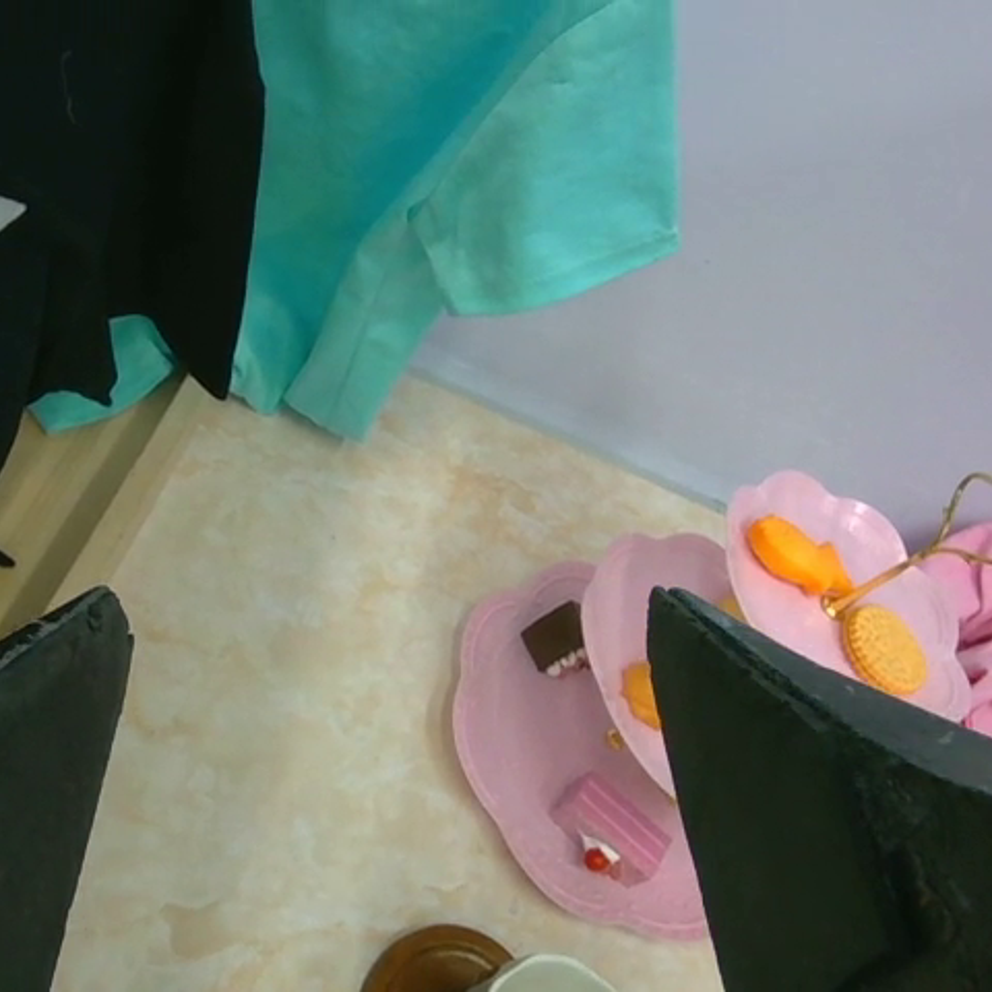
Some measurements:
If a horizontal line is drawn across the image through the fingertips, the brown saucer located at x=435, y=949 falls below it.
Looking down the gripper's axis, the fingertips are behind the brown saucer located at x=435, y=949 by 4 centimetres.
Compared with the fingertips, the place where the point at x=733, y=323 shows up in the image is higher.
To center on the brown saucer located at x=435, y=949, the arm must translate right.
